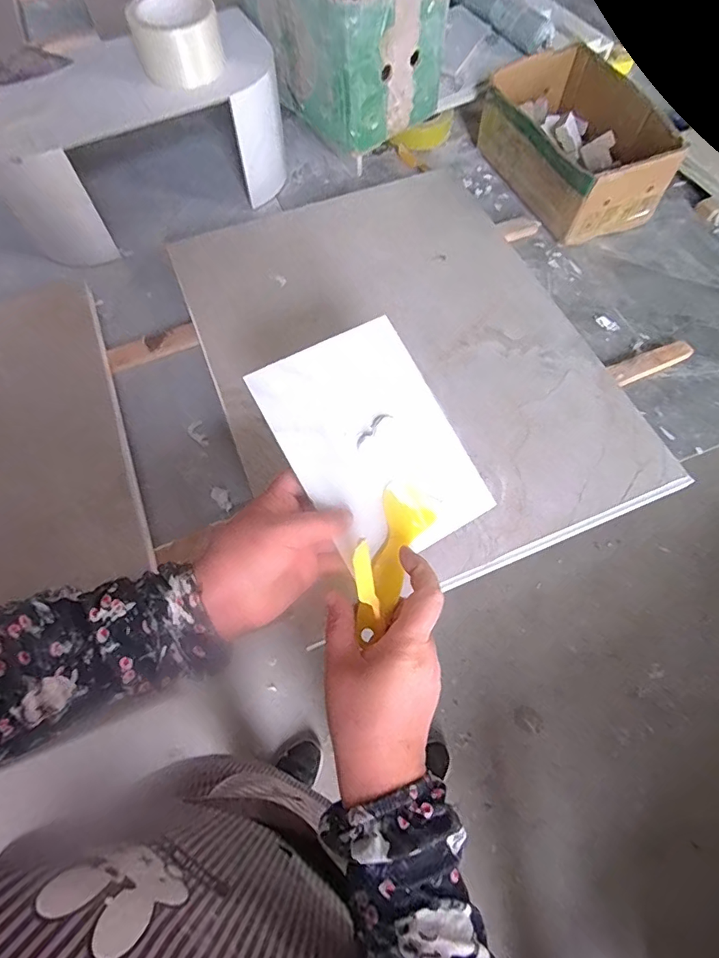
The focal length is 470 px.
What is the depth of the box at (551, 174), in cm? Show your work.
Opposite edges: (505, 67), (645, 223)
True size ≈ 30.5 cm
Apparent size = √((645 − 505)² + (223 − 67)²) = 210 px
Depth = focal length × true size ÷ apparent size = 470 × 30.5 ÷ 210 = 68.3 cm
